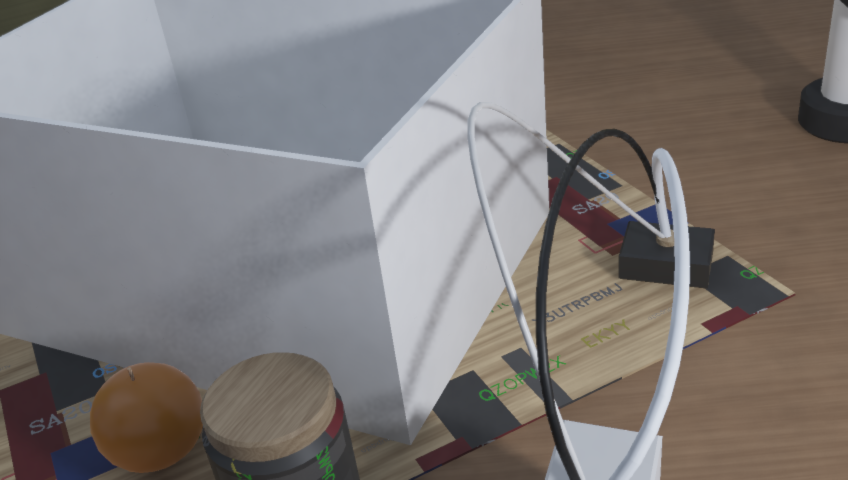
Give me the depth of the jar @ (277,422). (Unit: inches)
~19.9 in.
Report the depth value at the surface at (203,111). (Unit: inches)
~37.6 in.
What's the range from the camera to the surface at (795,150)? (Unit: inches)
~35.3 in.
please estimate depth for the surface at (267,307)
(Unit: inches)
~24.1 in.
Of the surface at (37,187) and the surface at (808,191), which lies nearer to the camera?
The surface at (37,187).
